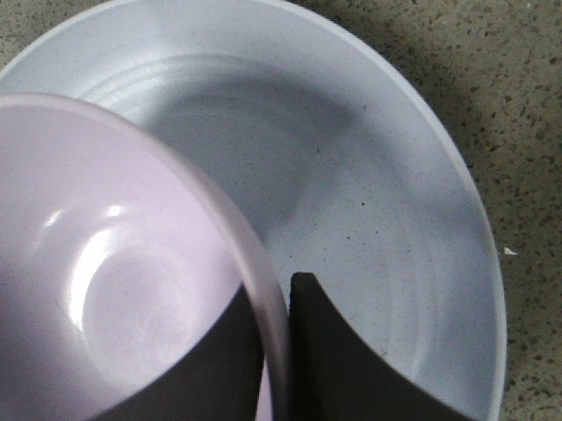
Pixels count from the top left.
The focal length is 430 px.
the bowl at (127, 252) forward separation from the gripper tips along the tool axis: 0.035 metres
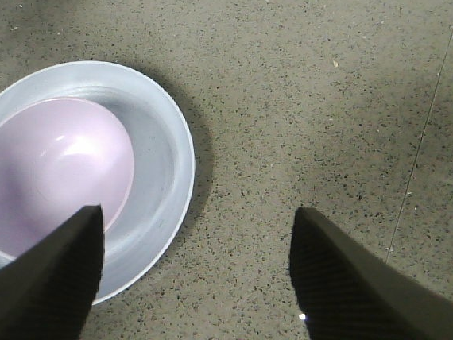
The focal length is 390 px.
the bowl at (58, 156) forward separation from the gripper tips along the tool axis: 0.237 metres
